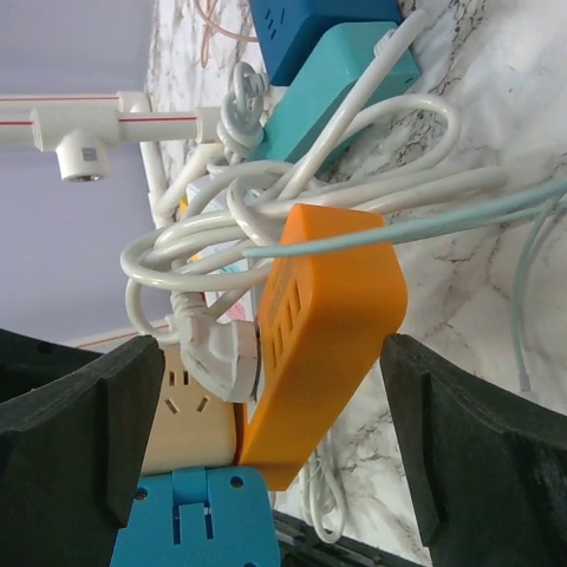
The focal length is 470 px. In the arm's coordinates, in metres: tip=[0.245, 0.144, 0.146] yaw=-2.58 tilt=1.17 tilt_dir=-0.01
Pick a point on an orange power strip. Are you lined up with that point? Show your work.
Orange power strip: pixel (324, 319)
Where the gripper would land if lowered straight down: (287, 343)
Offset right in the image ≈ 0.015 m
Offset up in the image ≈ 0.013 m
Image right, in the arm's axes = (cos(yaw), sin(yaw)) = (cos(-2.58), sin(-2.58)) = (-0.846, -0.533)
Image up, in the arm's axes = (-sin(yaw), cos(yaw)) = (0.533, -0.846)
Move = offset right * image right + offset up * image up = 0.015 * (-0.846, -0.533) + 0.013 * (0.533, -0.846) = (-0.006, -0.019) m
Goal = tip + move = (0.245, 0.144) + (-0.006, -0.019) = (0.239, 0.125) m
Length of the move = sqrt((-0.006)^2 + (-0.019)^2) = 0.01992 m
Lined up (within 0.02 m)? 0.01992 < 0.02, so yes
